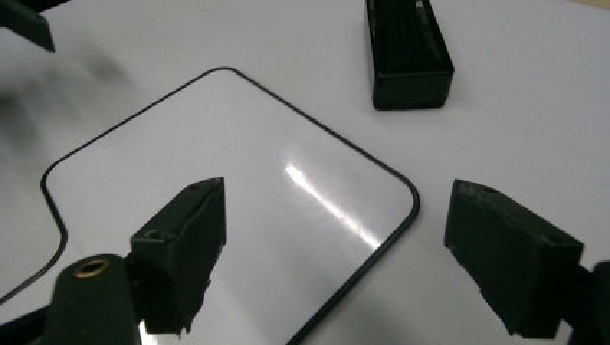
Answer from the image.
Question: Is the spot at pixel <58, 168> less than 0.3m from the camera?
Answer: yes

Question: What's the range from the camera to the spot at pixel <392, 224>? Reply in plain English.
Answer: From where the picture was taken, the spot at pixel <392, 224> is about 0.162m away.

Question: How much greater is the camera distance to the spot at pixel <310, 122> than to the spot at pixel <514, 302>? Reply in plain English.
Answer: The extra depth of the spot at pixel <310, 122> over the spot at pixel <514, 302> is 0.144m.

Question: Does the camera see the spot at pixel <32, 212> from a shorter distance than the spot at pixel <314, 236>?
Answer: no

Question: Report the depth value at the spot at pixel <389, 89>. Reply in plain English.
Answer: The estimated depth of the spot at pixel <389, 89> from the camera is 0.205m.

